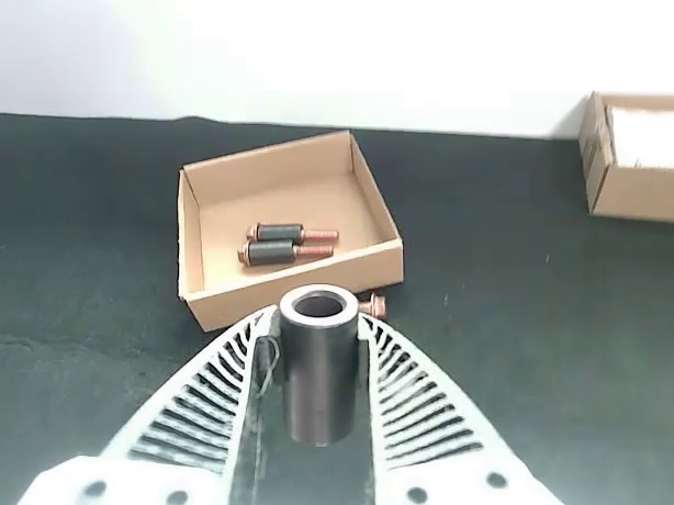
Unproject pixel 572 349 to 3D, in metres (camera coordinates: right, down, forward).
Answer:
(0.153, 0.063, 0.329)

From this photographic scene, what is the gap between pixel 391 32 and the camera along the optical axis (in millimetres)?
442

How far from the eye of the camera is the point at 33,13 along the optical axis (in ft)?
1.570

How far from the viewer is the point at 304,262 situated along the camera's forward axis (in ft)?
1.279

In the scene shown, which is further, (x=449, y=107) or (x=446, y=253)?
(x=449, y=107)

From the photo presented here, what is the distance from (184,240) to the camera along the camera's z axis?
1.224 feet

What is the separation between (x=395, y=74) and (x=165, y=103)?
250mm

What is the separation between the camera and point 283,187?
0.448m

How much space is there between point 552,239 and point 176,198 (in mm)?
332

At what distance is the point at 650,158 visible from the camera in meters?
0.383

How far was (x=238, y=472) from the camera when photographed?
0.082m

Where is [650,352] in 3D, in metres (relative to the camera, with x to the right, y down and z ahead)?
(0.198, 0.064, 0.322)

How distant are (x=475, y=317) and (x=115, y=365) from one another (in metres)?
0.254

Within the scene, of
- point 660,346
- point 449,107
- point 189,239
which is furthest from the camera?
point 449,107

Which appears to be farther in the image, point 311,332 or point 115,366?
point 115,366

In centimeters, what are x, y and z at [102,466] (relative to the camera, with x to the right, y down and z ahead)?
(-3.6, 3.2, 7.6)

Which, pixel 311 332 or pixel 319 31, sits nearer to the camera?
pixel 311 332

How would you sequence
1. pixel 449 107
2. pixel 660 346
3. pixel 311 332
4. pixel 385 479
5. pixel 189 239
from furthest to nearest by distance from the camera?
pixel 449 107
pixel 189 239
pixel 660 346
pixel 311 332
pixel 385 479

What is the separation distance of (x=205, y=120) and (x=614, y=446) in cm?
47.9

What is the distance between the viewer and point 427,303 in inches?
14.38

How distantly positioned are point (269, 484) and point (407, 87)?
36.2 centimetres

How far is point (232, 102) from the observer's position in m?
0.520

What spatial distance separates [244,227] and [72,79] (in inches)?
11.16
